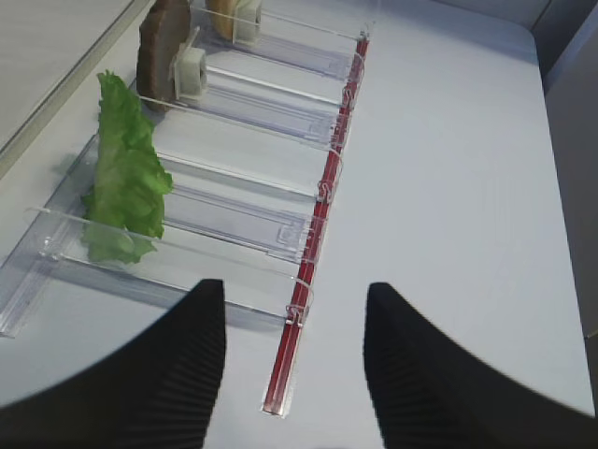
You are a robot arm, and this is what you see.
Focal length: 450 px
Q: What is the Euclidean distance between the red strip at column 322, row 216 and the lettuce leaf at column 127, row 179 in inches? Leave out the unit.
A: 5.8
Q: Which is the far one, the red strip at column 322, row 216 or the lettuce leaf at column 127, row 179?
A: red strip
Q: Tell me which of the spot at column 39, row 40 and the meat patty at column 161, row 55 sits nearer to the lens.
A: meat patty at column 161, row 55
Q: is the spot at column 201, row 21 more distant from the lens than the spot at column 144, row 300
Reply YES or NO.
A: YES
Q: Which sits in front relative to the camera, the spot at column 572, row 65 or the spot at column 380, row 419?
A: spot at column 380, row 419
Q: Can you tell how far the spot at column 143, row 152 is from the camera in inches? Leave out the unit.
A: 9.9
Q: The meat patty at column 161, row 55 and the spot at column 143, row 152: distance in inches? Leave out the unit.
A: 4.4
Q: Distance of the spot at column 291, row 362 from the lens in inches? Leave out the unit.
A: 11.1
